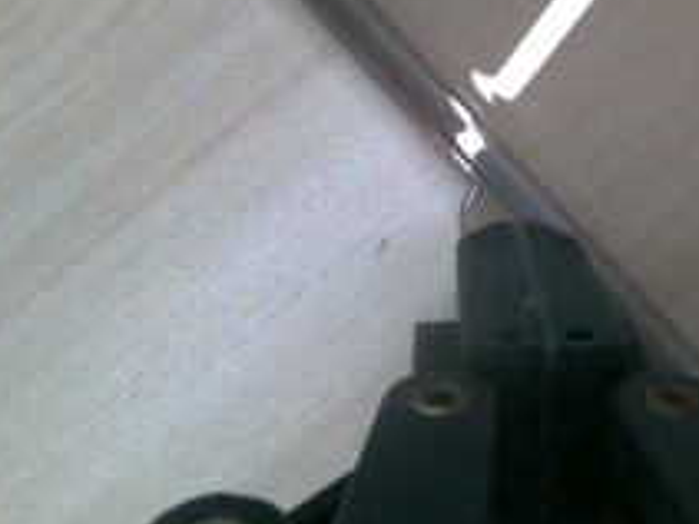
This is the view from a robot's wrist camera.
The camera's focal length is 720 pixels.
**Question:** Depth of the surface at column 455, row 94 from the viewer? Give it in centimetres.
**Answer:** The surface at column 455, row 94 sits about 11.7 centimetres away.

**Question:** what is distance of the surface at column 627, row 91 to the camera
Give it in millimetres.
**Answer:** The surface at column 627, row 91 sits about 113 millimetres away.

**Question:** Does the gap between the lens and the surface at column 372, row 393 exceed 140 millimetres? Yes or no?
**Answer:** no

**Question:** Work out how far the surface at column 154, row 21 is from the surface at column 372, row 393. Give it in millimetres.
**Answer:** My estimate is 72 millimetres.

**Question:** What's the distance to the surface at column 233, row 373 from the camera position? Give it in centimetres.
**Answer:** About 11.8 centimetres from the camera.

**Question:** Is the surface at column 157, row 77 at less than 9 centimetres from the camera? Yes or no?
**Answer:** no

